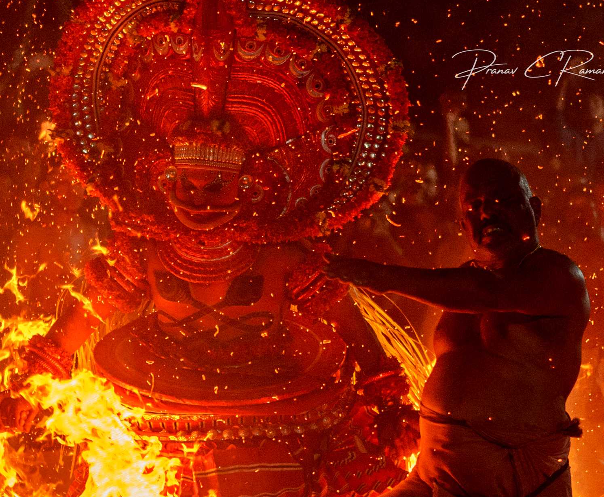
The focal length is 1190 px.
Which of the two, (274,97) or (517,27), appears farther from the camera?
(517,27)

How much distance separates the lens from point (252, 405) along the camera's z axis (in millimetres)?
4532

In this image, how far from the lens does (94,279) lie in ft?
15.9

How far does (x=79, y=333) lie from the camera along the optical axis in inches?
192

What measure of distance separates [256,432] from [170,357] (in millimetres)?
471

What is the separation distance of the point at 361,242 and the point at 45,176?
2.59m

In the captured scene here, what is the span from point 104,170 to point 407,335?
5.63 ft

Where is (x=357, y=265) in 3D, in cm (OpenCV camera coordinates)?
(17, 5, 366)

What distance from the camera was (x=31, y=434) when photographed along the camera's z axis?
4.74m

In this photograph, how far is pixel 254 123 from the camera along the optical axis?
4894 millimetres

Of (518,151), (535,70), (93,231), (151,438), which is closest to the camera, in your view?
(151,438)

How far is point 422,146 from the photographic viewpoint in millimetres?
11927

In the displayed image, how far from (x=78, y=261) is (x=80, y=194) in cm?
58

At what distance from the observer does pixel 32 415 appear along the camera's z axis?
4.45 m

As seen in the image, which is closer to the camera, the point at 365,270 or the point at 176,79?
the point at 365,270

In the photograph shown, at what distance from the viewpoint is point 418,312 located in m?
8.85

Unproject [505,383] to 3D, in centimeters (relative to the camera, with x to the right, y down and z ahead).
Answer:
(64, 43, 379)

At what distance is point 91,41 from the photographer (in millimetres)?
4821

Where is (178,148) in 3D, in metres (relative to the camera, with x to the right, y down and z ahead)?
(-0.49, -0.40, 4.72)

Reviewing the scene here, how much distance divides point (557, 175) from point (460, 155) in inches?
36.9

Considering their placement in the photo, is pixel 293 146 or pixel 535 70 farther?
pixel 535 70

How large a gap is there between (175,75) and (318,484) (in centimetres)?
174

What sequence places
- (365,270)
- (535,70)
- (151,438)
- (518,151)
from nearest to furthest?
(365,270) → (151,438) → (518,151) → (535,70)
